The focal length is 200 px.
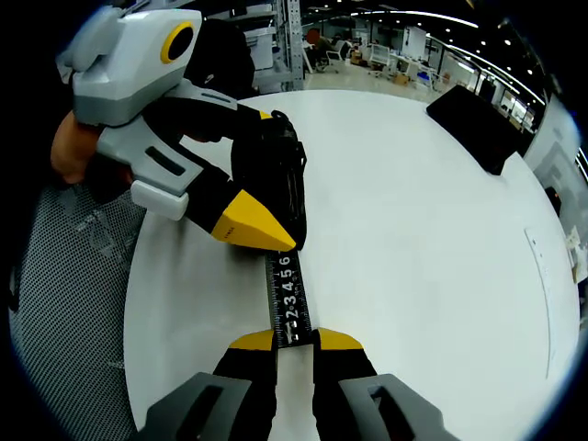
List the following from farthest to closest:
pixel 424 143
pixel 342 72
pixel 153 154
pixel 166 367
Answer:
1. pixel 342 72
2. pixel 424 143
3. pixel 166 367
4. pixel 153 154

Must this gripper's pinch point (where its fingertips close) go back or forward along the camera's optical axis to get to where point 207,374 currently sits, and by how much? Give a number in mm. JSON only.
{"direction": "back", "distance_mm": 72}

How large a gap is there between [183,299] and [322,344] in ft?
0.430

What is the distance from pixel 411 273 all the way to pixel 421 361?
0.253 feet

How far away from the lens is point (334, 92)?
38.3 cm

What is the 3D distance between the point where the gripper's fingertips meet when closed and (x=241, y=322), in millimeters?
49

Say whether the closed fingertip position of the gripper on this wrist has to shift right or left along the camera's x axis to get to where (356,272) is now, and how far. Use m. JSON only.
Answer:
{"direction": "right", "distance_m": 0.046}

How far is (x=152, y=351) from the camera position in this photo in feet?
0.392

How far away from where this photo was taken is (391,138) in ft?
0.827

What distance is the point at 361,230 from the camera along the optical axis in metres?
0.173

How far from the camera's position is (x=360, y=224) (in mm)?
176

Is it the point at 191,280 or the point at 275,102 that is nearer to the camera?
the point at 191,280

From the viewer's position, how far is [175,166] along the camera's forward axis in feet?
0.302

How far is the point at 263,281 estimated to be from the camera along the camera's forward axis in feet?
0.512

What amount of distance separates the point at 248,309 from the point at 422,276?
149mm

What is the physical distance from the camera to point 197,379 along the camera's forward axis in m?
0.049

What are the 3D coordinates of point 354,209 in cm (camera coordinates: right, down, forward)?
(5.8, -2.5, 18.6)

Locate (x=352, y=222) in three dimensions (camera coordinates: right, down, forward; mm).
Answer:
(53, -11, 179)

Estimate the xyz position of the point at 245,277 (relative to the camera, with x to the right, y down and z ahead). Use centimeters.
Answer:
(-4.2, 3.7, 15.8)

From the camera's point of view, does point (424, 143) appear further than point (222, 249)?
Yes

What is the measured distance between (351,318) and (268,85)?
43.47 inches

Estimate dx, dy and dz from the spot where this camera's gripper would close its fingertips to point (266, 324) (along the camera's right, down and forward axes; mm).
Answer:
(-26, 8, 12)

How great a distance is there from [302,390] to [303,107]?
0.430 metres

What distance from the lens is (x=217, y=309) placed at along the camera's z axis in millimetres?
144

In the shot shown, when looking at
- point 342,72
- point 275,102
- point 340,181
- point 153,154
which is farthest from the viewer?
point 342,72

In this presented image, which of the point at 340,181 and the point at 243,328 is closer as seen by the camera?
the point at 243,328

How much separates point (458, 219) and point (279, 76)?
1014 mm
